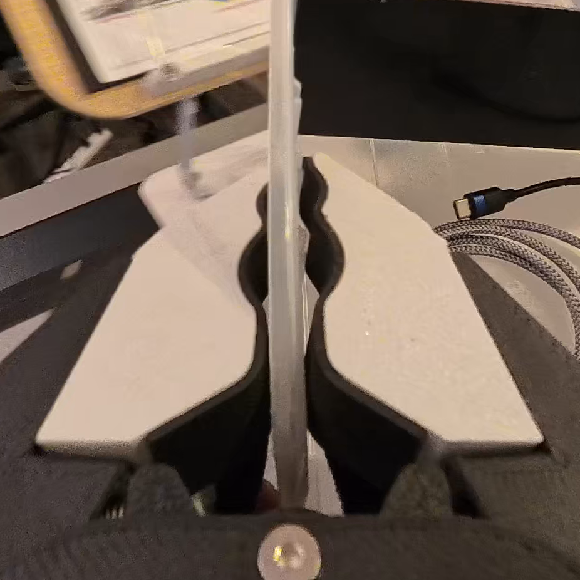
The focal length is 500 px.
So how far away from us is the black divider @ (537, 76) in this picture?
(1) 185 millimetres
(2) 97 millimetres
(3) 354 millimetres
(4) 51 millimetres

1

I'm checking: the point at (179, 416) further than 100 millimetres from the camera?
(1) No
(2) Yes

1

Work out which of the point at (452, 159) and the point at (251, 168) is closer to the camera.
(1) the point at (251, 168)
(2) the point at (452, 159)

2

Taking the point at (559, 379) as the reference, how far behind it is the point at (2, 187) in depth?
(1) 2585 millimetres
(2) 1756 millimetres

2

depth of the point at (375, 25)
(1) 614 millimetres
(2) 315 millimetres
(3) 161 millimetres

3

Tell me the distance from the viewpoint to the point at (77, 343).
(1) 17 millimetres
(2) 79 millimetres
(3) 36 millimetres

2

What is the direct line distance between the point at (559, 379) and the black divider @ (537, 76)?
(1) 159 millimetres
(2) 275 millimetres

1

